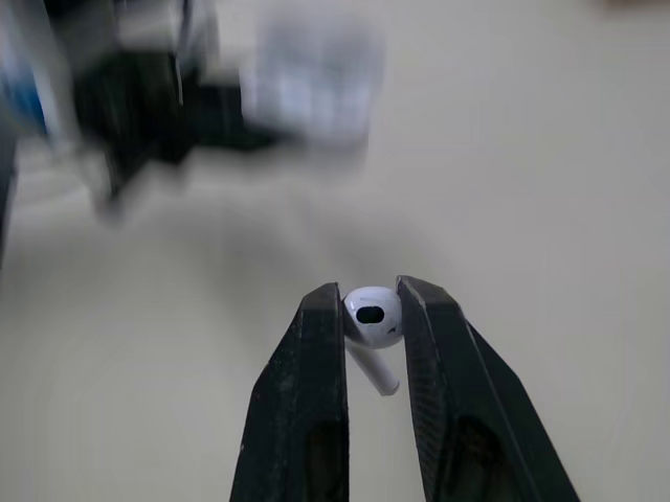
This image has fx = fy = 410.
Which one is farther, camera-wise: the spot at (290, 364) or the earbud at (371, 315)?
The earbud at (371, 315)
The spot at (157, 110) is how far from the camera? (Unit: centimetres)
Approximately 18.1 cm
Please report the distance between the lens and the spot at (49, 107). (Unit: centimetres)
Approximately 17.6 cm
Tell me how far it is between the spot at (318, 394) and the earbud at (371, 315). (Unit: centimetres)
Approximately 3.5 cm
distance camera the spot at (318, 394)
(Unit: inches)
Approximately 2.5 in
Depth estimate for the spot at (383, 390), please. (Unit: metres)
Approximately 0.111 m
